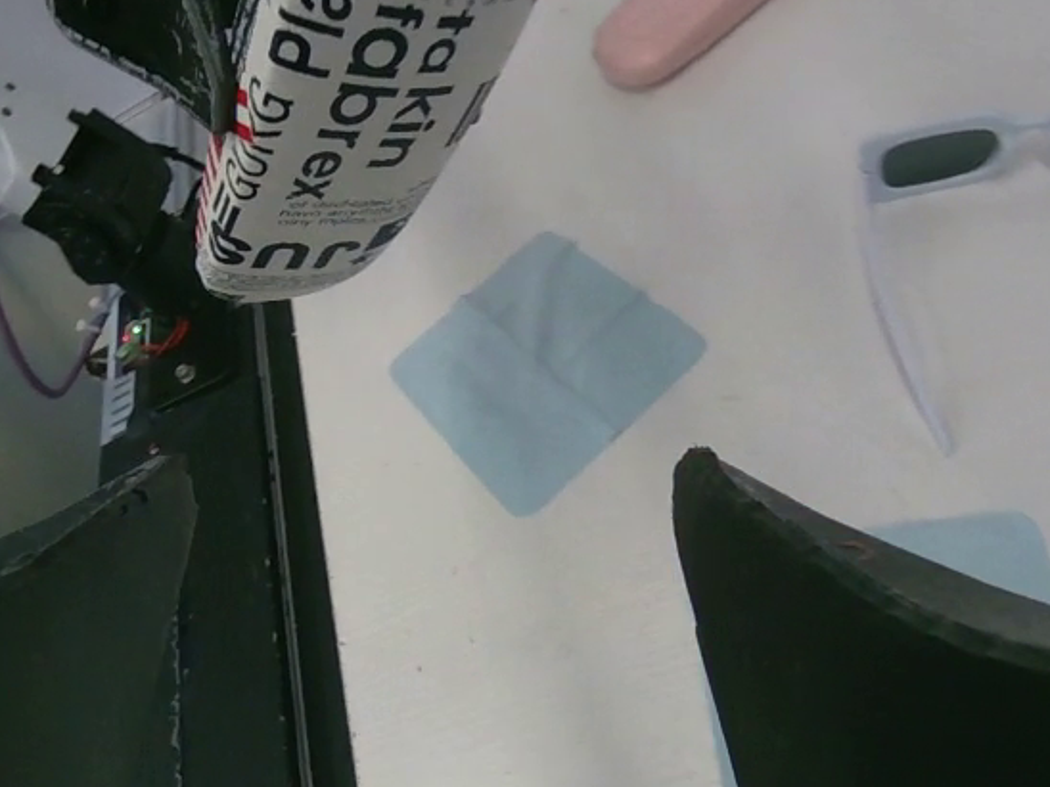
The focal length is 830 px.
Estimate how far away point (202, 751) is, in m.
0.426
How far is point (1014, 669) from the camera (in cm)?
6.0
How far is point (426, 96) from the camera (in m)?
0.176
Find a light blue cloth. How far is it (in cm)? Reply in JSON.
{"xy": [552, 355], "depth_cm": 46.0}
